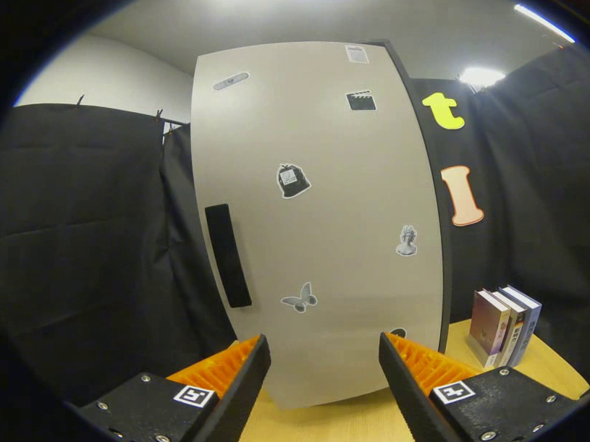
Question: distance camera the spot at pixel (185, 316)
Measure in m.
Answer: 0.905 m

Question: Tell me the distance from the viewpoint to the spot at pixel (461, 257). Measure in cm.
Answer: 82.2 cm

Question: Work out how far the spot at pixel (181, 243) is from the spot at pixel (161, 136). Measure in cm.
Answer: 72.2 cm

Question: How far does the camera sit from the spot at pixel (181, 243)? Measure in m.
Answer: 0.967 m

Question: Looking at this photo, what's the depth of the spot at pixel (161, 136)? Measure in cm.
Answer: 110.9 cm

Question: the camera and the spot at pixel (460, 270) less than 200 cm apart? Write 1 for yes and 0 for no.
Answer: 1

